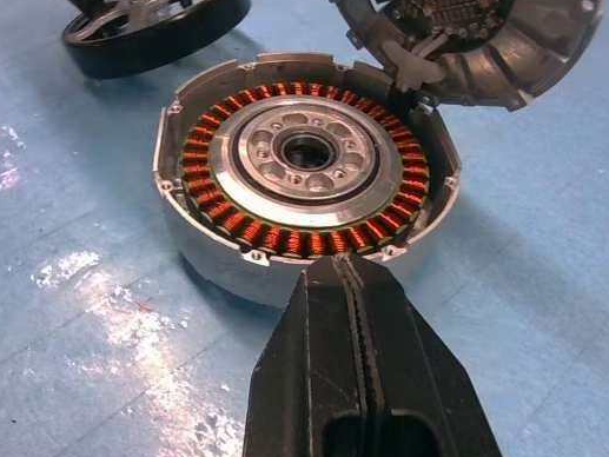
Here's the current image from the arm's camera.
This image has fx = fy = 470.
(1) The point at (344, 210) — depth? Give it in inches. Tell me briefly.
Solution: The point at (344, 210) sits about 5.6 inches away.
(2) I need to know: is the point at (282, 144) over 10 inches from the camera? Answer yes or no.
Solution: No
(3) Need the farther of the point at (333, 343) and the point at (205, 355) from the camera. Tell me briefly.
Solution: The point at (205, 355) is further.
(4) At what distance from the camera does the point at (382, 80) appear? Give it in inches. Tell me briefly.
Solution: Looks like 6.9 inches.
